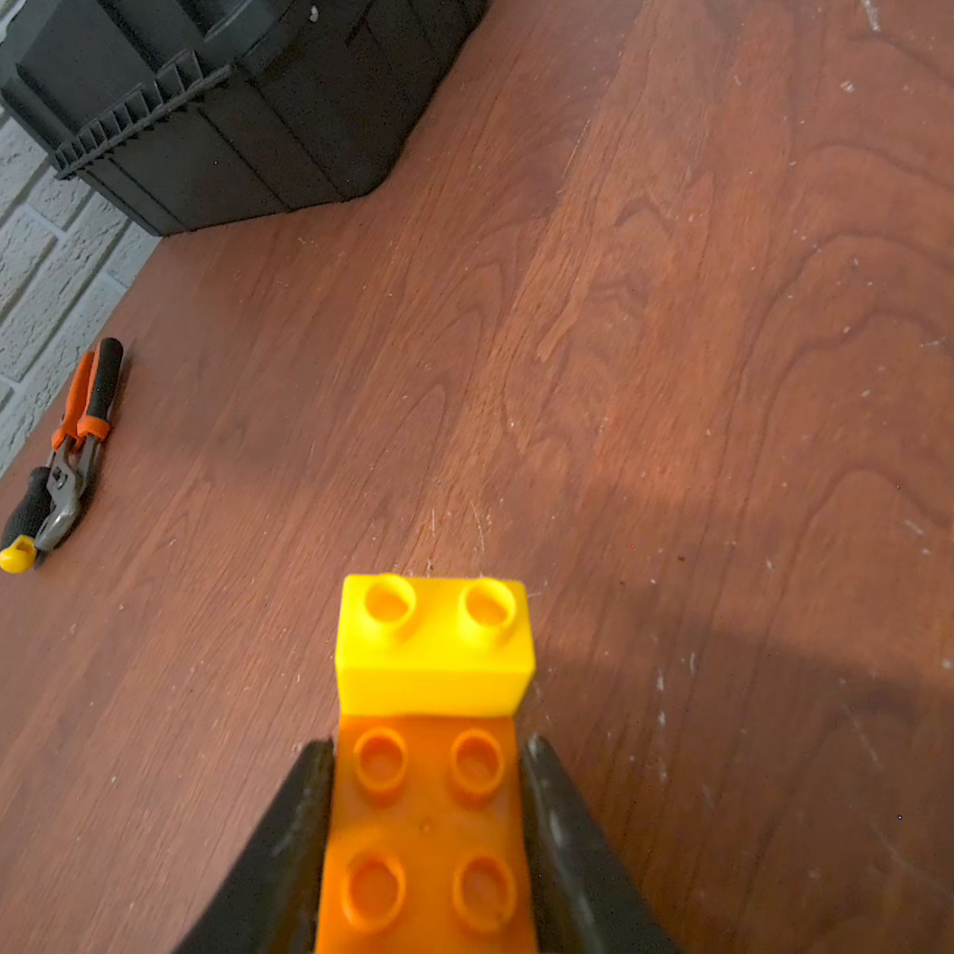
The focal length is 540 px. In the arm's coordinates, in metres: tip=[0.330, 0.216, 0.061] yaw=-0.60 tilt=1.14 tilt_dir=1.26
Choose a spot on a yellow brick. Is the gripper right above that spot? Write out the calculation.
Yellow brick: pixel (434, 645)
Where the gripper would land: (434, 773)
Offset right in the picture ~ 0.011 m
Offset up in the picture ~ 0.015 m
Picture right, in the arm's axes = (cos(yaw), sin(yaw)) = (cos(-0.60), sin(-0.60)) = (0.825, -0.565)
Picture up, in the arm's axes = (-sin(yaw), cos(yaw)) = (0.565, 0.825)
Move = offset right * picture right + offset up * picture up = 0.011 * (0.825, -0.565) + 0.015 * (0.565, 0.825) = (0.018, 0.006) m
Target = tip + move = (0.330, 0.216) + (0.018, 0.006) = (0.348, 0.222) m
Length of the move = sqrt(0.018**2 + 0.006**2) = 0.019 m
Lined up (within 0.02 m)? 0.019 < 0.02, so yes
